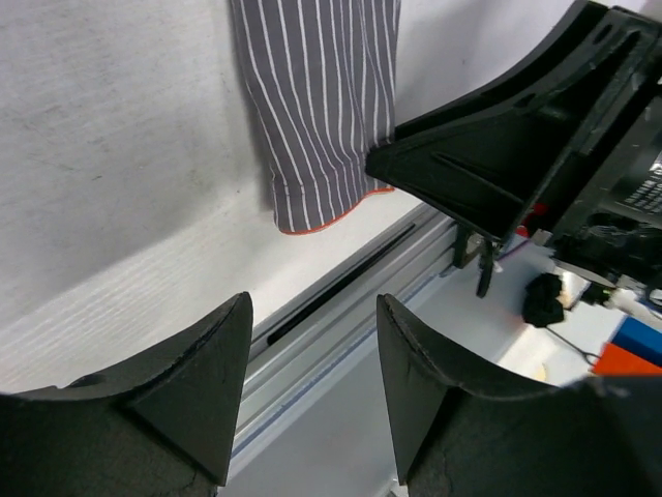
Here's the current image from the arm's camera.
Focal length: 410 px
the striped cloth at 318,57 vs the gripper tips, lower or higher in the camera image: higher
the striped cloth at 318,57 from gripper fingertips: 10 centimeters
